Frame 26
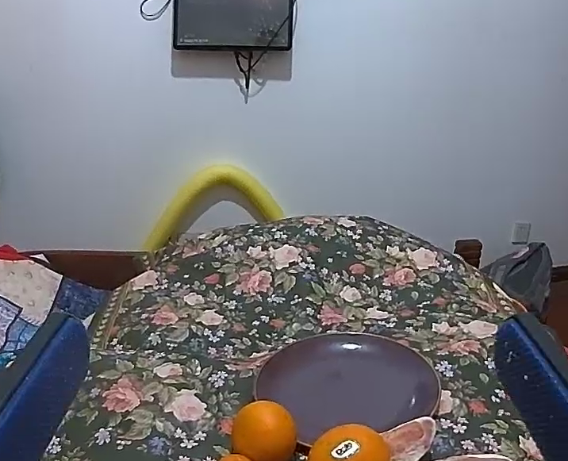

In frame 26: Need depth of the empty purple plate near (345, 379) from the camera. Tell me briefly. Maybe 53.4 centimetres.
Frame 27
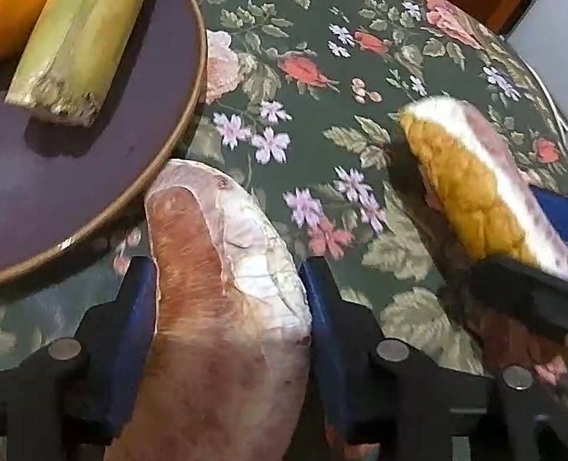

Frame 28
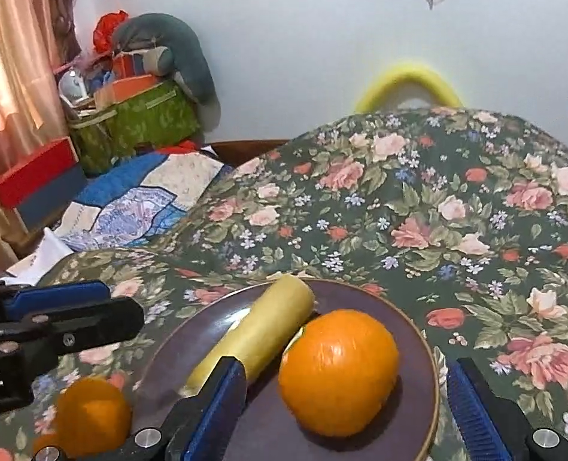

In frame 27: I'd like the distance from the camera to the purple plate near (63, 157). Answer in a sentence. The depth is 13.2 centimetres.
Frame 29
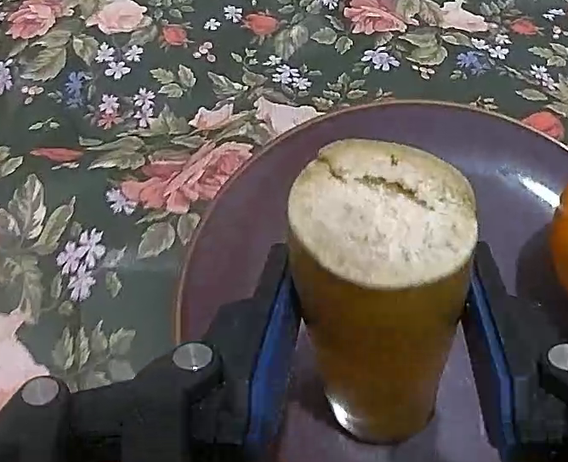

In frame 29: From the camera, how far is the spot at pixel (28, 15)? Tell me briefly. About 33.4 centimetres.
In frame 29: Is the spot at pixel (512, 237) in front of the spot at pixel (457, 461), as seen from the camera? Nope.
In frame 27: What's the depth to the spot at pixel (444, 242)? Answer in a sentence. Its depth is about 15.6 centimetres.
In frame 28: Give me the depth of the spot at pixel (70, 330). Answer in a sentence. The depth is 12.0 centimetres.
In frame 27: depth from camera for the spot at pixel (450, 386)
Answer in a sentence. It's 7.7 centimetres away.
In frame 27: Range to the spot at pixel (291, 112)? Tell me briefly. Approximately 16.3 centimetres.
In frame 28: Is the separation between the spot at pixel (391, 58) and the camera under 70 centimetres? Nope.
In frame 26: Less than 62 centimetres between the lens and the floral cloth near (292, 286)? Nope.
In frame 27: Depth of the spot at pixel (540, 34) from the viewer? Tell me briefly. Estimated at 101.9 centimetres.
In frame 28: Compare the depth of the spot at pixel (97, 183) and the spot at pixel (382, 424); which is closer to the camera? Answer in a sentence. The nearer one is the spot at pixel (382, 424).
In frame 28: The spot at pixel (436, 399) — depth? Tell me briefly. Roughly 17.3 centimetres from the viewpoint.
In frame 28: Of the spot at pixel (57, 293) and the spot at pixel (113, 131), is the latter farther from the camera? Yep.
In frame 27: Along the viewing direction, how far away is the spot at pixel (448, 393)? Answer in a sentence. Its depth is about 7.6 centimetres.
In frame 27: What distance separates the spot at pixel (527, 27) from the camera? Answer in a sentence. It's about 105.6 centimetres away.
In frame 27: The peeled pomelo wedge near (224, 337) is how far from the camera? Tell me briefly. Close to 9.8 centimetres.
